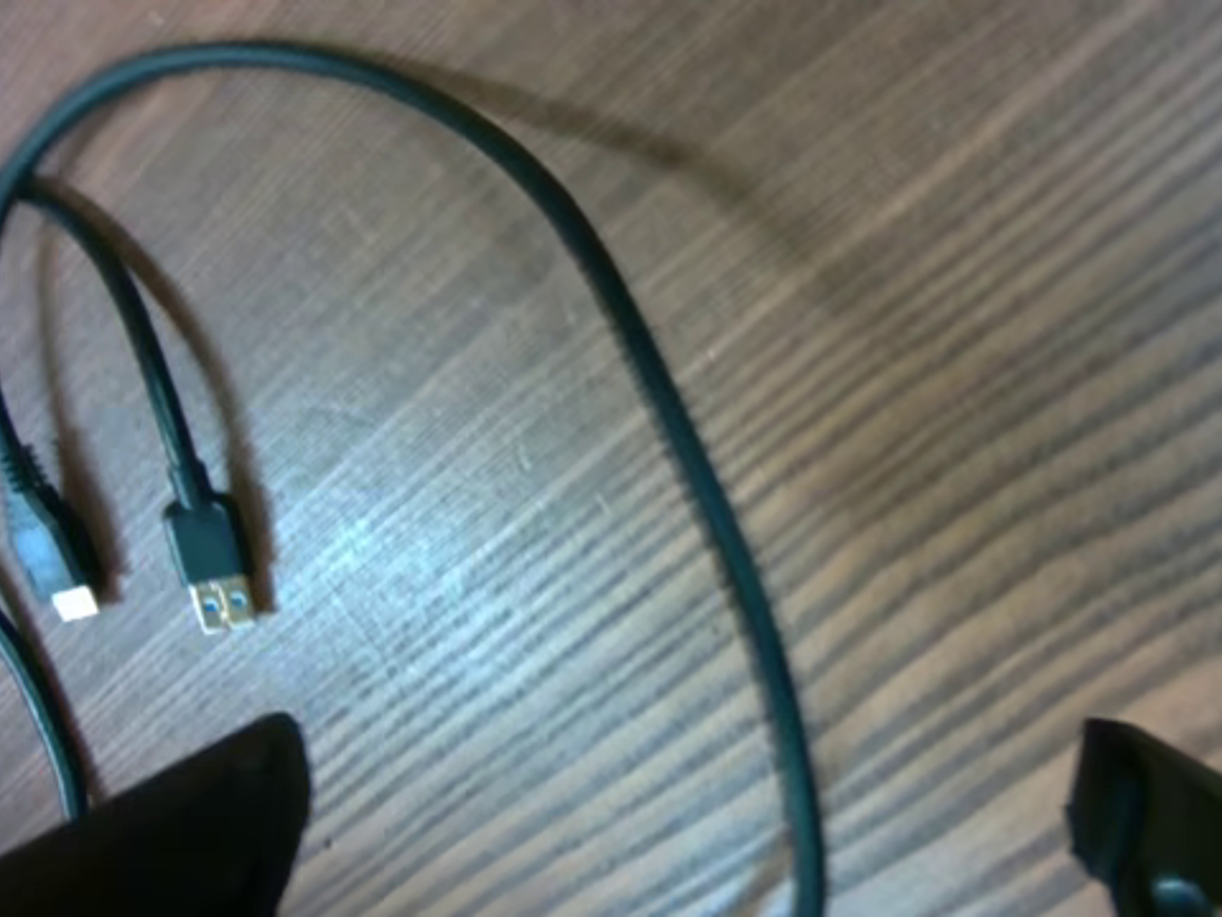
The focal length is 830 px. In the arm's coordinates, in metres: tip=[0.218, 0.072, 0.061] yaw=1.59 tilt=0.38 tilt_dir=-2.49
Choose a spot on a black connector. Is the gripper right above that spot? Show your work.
Black connector: pixel (204, 523)
Spot straight below the gripper: (786, 585)
Gap right in the image ≈ -0.133 m
Gap up in the image ≈ 0.008 m
Image right, in the arm's axes = (cos(yaw), sin(yaw)) = (cos(1.59), sin(1.59)) = (-0.019, 1.000)
Image up, in the arm's axes = (-sin(yaw), cos(yaw)) = (-1.000, -0.019)
Move = gap right · image right + gap up · image up = -0.133 · (-0.019, 1.000) + 0.008 · (-1.000, -0.019) = (-0.005, -0.133) m
Target = tip + move = (0.218, 0.072) + (-0.005, -0.133) = (0.213, -0.061) m
Length of the move = √((-0.005)² + (-0.133)²) = 0.133 m
Lined up (within 0.02 m)? 0.133 ≥ 0.02, so no
